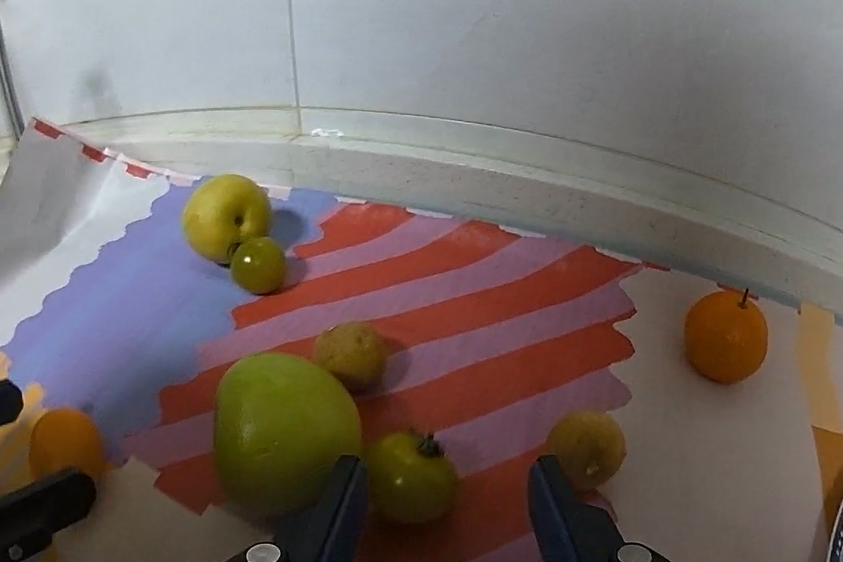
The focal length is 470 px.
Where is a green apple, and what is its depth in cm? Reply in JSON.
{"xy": [283, 417], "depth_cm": 11.6}
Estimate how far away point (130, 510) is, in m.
0.131
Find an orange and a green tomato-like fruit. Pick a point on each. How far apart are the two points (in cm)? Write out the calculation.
Orange: at (726, 325), depth ≈ 16.7 cm
Green tomato-like fruit: at (413, 478), depth ≈ 12.6 cm
Gap across the image ≈ 13.3 cm
Depth gap = 16.7 − 12.6 = 4.1 cm
Distance = √(gap across the image² + depth gap²) = √(13.3² + 4.1²) = 13.9 cm
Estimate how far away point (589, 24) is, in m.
0.169
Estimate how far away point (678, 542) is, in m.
0.132
